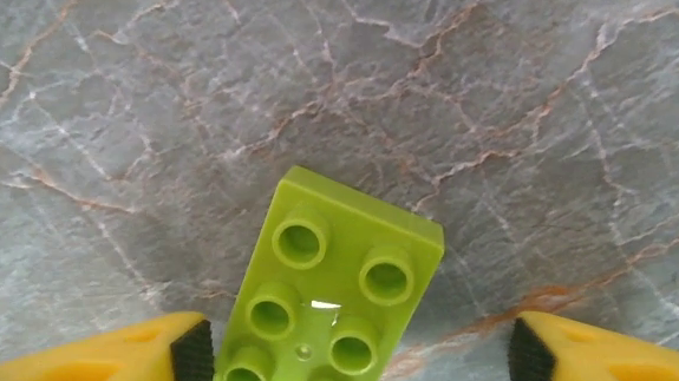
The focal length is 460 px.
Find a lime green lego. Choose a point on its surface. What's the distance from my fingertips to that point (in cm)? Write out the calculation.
Where the fingertips would meet: at (360, 332), depth ≈ 9.3 cm
Lime green lego: at (343, 268), depth ≈ 8.3 cm
Forward = object depth - fingertip depth = 8.3 - 9.3 = -1.0 cm
Right of the fingertips ≈ -0.3 cm
Down from the fingertips ≈ -1.5 cm
Total distance = sqrt(forward^2 + right^2 + down^2) = sqrt((-1.0)^2 + (-0.3)^2 + (-1.5)^2) = 1.8 cm
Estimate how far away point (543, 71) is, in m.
0.079
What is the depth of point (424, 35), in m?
0.080
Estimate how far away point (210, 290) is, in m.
0.100
